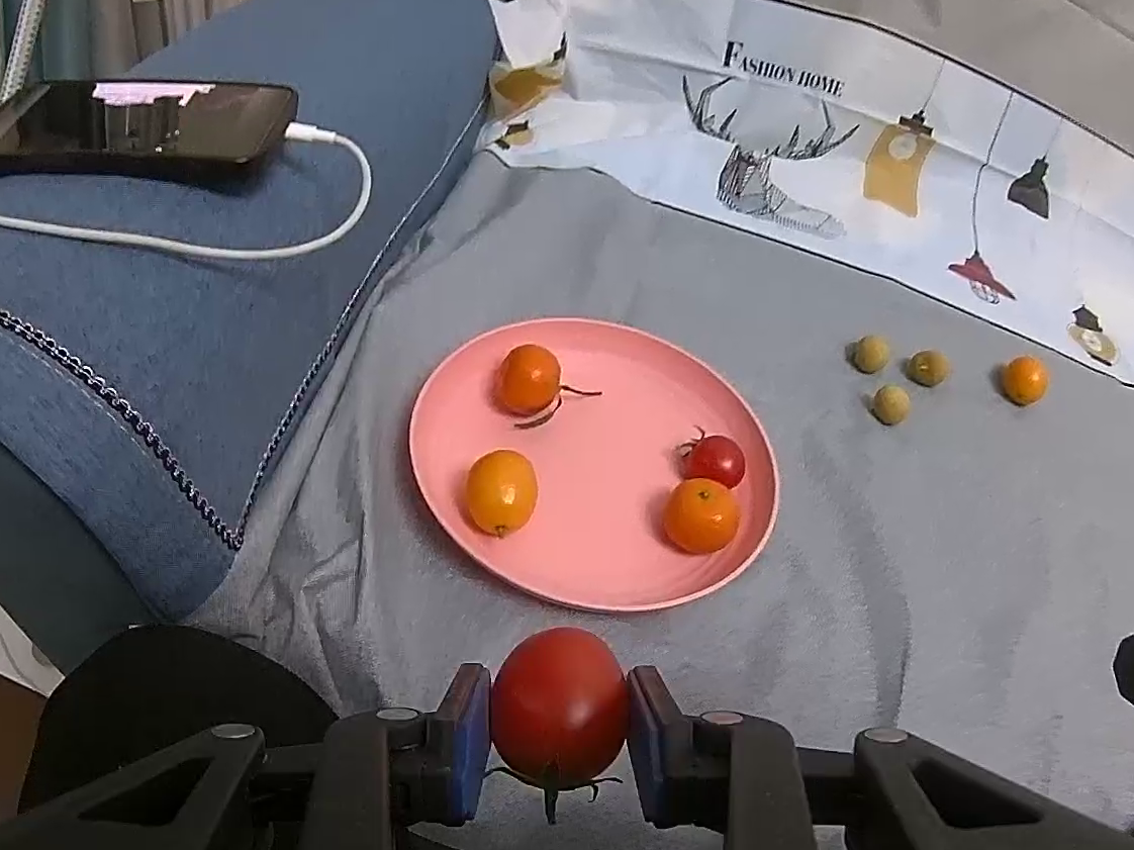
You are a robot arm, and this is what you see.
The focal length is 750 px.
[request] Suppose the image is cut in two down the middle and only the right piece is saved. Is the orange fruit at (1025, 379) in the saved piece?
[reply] yes
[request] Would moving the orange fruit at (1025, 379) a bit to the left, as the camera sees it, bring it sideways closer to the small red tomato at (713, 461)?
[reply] yes
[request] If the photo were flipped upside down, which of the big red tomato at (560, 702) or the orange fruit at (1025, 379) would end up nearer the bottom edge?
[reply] the orange fruit
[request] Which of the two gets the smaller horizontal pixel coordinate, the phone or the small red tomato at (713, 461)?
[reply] the phone
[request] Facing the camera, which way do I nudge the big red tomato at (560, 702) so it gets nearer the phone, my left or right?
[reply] right
